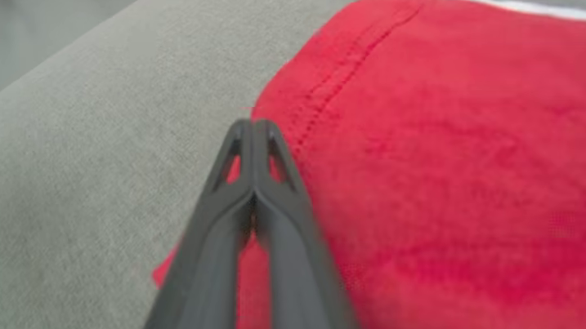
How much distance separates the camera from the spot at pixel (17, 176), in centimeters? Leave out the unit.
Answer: 25.4
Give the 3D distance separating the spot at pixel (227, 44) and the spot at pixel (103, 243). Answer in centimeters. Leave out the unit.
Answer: 16.1
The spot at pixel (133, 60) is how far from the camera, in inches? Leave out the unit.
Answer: 12.2
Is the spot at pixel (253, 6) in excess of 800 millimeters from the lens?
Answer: no
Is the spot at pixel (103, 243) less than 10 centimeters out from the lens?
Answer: no
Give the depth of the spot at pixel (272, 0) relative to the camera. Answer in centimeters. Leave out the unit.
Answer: 31.6
